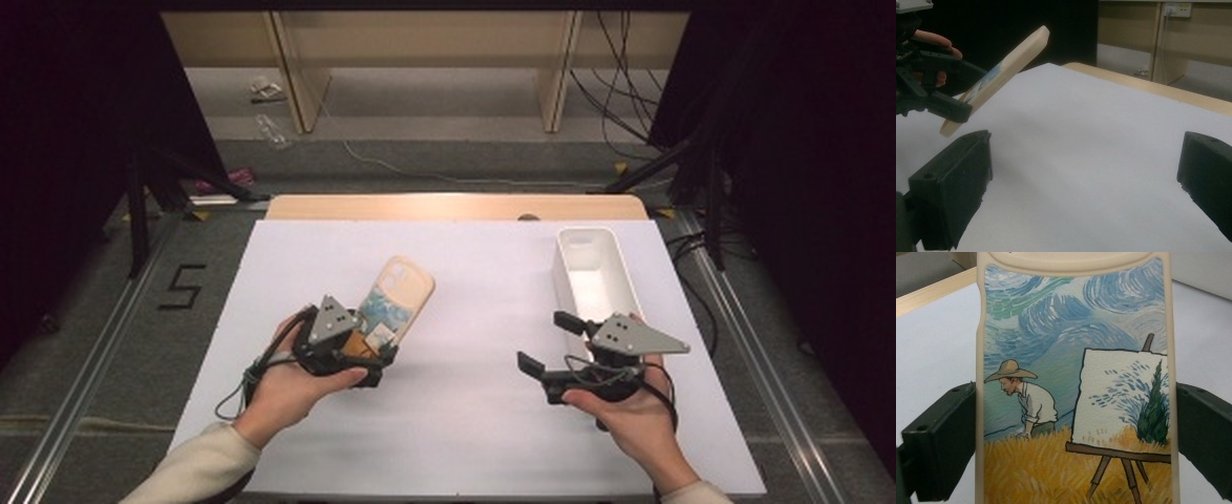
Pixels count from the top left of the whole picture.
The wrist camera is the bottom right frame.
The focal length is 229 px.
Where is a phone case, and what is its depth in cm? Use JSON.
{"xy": [1073, 356], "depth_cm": 8.2}
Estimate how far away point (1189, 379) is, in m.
0.226
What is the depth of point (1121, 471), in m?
0.081
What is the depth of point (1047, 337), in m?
0.083
